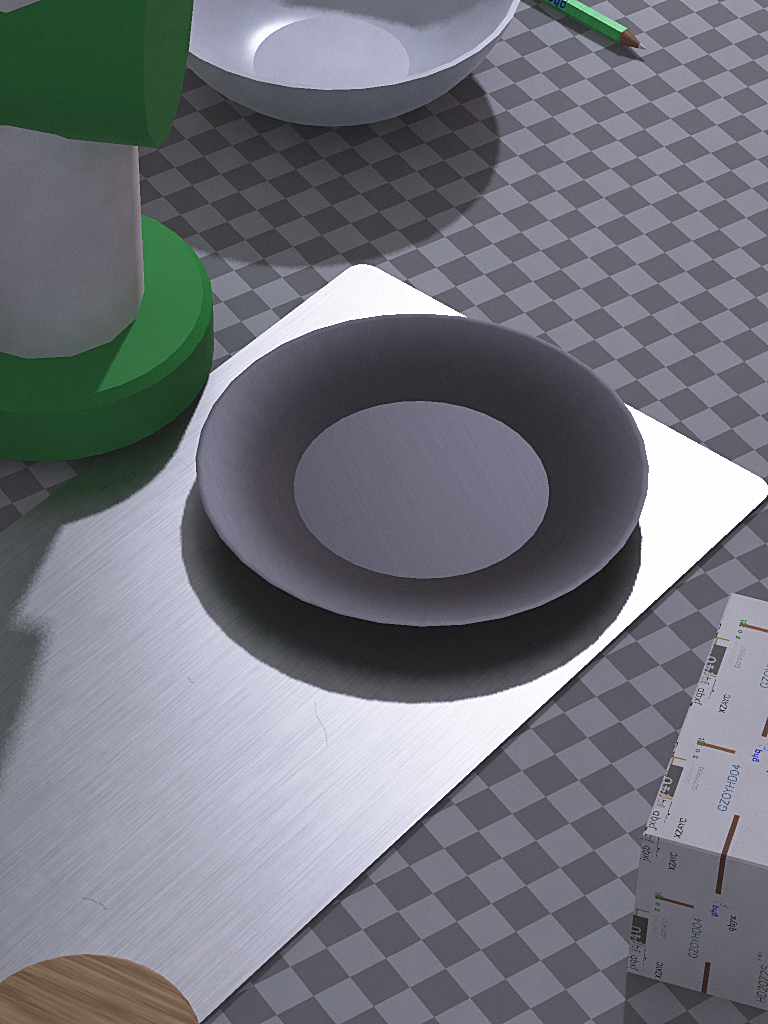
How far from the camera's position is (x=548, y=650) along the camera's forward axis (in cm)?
126.3

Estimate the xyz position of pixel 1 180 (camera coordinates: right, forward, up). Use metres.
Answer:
(-0.152, 1.265, 0.131)

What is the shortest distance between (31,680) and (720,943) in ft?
0.973

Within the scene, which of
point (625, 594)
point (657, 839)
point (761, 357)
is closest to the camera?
point (657, 839)

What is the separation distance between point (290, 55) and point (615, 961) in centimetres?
55.6

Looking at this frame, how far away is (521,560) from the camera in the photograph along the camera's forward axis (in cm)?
128.8

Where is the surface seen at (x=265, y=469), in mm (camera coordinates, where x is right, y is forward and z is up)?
(-49, 1321, 18)

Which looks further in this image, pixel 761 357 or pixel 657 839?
pixel 761 357

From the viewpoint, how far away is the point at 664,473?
133.6 cm

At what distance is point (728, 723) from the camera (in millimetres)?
1136

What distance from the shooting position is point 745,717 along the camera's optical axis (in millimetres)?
1138

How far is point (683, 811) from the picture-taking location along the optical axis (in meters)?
1.106

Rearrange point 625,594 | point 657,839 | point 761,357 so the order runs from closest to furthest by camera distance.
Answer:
point 657,839 < point 625,594 < point 761,357

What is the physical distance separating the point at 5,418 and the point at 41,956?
259 mm

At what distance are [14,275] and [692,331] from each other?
12.05 inches

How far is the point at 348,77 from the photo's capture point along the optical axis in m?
1.527

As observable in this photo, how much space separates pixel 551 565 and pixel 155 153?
0.332 metres

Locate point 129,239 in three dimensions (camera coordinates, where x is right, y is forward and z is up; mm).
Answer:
(-105, 1316, 112)

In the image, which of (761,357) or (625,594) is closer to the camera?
(625,594)

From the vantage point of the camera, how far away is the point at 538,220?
1.458 meters

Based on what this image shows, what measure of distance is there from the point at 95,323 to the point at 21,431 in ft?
0.179

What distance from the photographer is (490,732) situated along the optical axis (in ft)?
4.040
